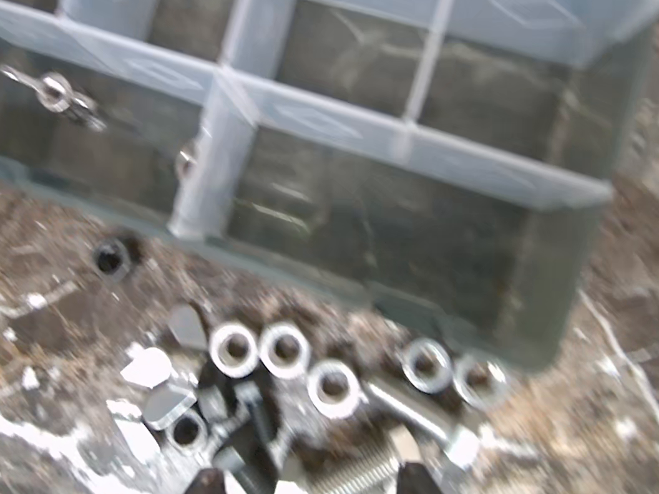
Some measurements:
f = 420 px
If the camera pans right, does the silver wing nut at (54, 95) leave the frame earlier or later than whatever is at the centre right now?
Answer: earlier
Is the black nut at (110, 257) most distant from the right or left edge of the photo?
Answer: right
